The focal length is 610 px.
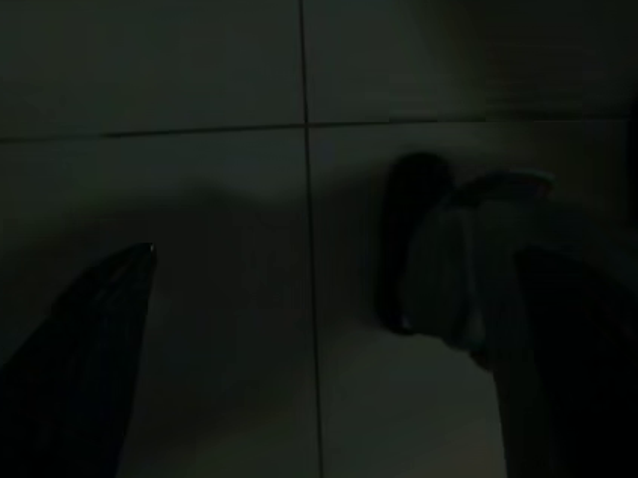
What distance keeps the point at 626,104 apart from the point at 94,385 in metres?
0.568

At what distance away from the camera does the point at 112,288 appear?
0.089 metres

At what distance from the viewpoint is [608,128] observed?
543mm

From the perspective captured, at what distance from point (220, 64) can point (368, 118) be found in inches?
5.42

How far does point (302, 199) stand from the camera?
21.40 inches

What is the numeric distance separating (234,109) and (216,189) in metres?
0.073

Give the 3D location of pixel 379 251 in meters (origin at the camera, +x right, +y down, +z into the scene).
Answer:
(0.055, 0.010, 0.560)

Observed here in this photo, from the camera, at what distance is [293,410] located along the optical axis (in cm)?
59.0

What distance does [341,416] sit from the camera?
59.4cm

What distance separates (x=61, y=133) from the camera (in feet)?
1.699

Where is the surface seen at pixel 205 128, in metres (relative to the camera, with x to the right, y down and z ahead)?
(-0.099, -0.097, 0.522)

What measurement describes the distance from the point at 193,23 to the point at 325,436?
0.402 m

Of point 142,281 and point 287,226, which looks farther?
point 287,226

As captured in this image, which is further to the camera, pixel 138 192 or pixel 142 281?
pixel 138 192

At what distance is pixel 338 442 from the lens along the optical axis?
0.601 metres

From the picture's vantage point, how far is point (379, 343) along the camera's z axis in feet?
1.905

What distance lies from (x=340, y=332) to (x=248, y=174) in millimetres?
172

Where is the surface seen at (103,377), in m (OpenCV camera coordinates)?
(-0.029, 0.019, 0.081)

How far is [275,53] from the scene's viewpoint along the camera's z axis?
20.09 inches

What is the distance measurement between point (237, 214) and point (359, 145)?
4.95 inches
